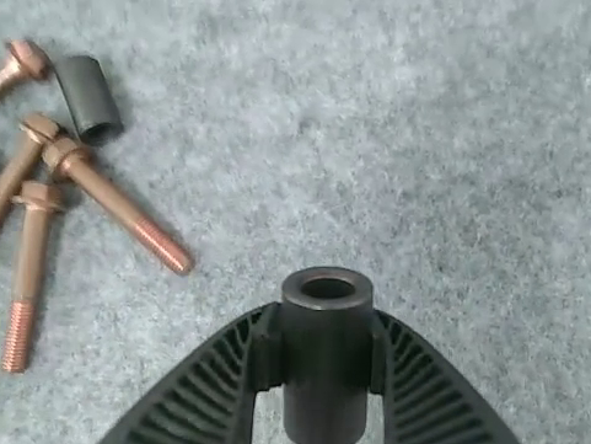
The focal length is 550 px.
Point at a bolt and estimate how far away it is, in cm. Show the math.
Location: (65, 156)
Opposite edges: (50, 143), (180, 273)
Size in pixels = sqrt((180 - 50)^2 + (273 - 143)^2) = 184 px
Real size ≈ 7.5 cm
Depth = focal length * real size / size in pixels = 550 * 7.5 / 184 = 22.4 cm
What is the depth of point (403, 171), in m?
0.232
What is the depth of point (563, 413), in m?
0.210
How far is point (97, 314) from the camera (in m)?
0.226
